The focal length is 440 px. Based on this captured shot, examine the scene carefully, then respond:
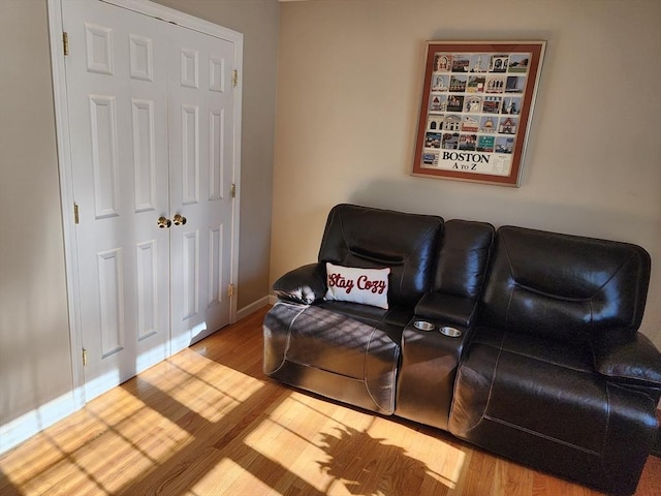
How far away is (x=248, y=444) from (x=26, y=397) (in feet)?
3.45

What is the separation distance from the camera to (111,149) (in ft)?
7.32

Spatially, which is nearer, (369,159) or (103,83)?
(103,83)

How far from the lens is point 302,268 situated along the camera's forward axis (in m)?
2.85

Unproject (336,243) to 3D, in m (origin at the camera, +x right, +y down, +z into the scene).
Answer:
(0.04, -0.03, 2.98)

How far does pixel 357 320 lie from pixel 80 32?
1.94m

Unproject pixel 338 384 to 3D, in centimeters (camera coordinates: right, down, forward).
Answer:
(4, 75, 240)

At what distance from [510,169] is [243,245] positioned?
1957mm

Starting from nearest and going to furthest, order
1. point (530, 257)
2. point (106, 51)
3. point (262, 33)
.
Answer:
point (106, 51) < point (530, 257) < point (262, 33)

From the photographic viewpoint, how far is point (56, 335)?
6.97ft

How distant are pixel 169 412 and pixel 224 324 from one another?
1.04 metres

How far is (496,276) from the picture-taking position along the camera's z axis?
8.43ft

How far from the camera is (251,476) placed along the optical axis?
6.31 feet

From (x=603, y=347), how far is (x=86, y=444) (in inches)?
98.1

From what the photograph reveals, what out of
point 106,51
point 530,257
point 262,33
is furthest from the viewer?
point 262,33

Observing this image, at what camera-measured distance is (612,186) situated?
2.57m

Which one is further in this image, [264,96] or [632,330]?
[264,96]

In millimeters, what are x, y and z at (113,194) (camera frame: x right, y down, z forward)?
(-1134, -277, 2287)

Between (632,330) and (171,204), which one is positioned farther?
(171,204)

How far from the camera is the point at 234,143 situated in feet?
10.0

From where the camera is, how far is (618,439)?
189 centimetres

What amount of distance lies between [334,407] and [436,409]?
0.58 meters

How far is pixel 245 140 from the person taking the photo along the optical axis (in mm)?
3156
